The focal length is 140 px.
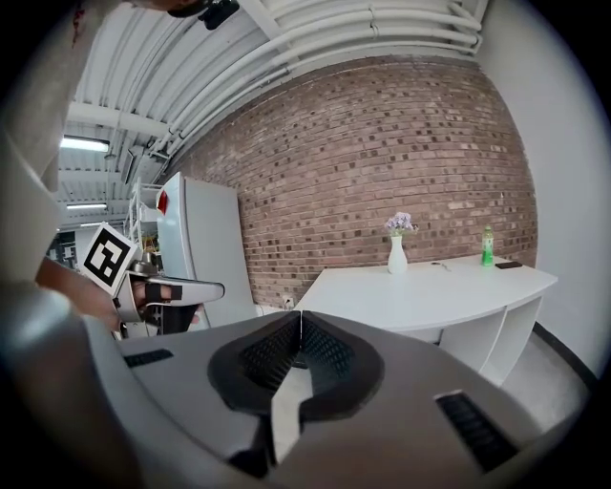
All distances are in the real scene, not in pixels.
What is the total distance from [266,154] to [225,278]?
1.086 metres

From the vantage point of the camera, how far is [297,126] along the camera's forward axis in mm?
995

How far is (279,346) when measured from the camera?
0.247 ft

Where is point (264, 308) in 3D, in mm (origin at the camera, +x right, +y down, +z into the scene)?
(-376, 651, 1314)

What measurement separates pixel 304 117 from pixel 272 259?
121.1 cm

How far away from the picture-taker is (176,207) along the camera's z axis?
74.0cm

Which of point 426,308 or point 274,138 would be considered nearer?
point 426,308

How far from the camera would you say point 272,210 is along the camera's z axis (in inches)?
45.79

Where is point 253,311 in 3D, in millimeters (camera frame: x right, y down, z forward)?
(-481, 671, 1277)

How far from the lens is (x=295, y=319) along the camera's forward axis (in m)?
0.096

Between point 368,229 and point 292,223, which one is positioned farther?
point 292,223

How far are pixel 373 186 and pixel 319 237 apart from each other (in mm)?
508

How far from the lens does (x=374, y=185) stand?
85.8 centimetres

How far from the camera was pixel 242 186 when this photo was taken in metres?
1.263

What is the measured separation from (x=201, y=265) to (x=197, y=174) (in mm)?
1450

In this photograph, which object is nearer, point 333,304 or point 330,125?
point 333,304

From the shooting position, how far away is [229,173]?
4.298ft

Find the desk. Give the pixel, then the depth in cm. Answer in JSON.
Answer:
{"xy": [431, 286], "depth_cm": 48.3}
